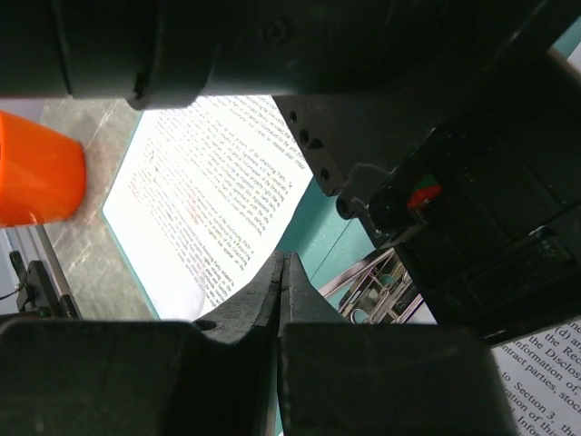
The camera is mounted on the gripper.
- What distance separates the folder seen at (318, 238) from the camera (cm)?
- approximately 19.0cm
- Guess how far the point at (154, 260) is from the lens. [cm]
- approximately 28.2cm
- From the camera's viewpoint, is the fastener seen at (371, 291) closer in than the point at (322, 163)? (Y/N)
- N
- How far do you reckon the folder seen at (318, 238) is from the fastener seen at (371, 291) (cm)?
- approximately 4.0cm
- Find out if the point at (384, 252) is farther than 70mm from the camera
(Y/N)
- Y
